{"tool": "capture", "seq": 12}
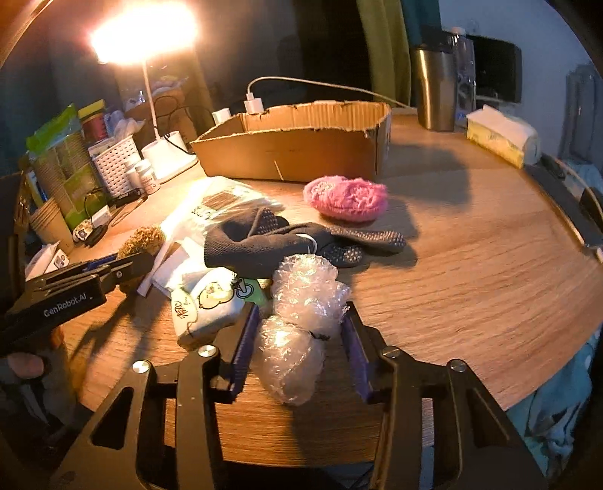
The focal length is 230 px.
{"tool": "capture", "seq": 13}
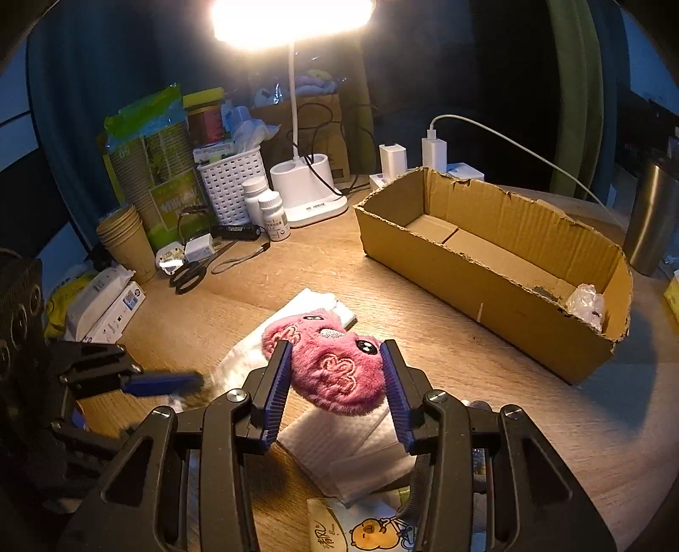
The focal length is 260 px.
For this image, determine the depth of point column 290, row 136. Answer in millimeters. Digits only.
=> 387
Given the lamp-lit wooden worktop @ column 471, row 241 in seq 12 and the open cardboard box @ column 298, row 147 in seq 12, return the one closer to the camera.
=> lamp-lit wooden worktop
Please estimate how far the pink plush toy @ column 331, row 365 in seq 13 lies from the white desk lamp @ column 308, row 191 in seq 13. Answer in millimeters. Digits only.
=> 320
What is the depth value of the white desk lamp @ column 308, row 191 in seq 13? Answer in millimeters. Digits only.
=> 376
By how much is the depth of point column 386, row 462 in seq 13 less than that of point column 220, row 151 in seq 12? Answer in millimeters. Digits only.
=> 150
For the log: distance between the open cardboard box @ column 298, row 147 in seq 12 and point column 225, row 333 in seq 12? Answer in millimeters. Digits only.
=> 191
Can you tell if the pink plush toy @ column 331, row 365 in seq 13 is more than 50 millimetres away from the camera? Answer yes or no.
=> Yes.
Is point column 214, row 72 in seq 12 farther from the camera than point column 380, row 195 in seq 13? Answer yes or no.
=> Yes.
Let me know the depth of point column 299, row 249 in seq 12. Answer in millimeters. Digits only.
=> 138
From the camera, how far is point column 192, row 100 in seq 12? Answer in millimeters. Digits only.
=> 467
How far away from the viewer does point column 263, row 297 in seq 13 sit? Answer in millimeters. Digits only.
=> 268
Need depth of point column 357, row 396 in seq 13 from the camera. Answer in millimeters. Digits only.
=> 96
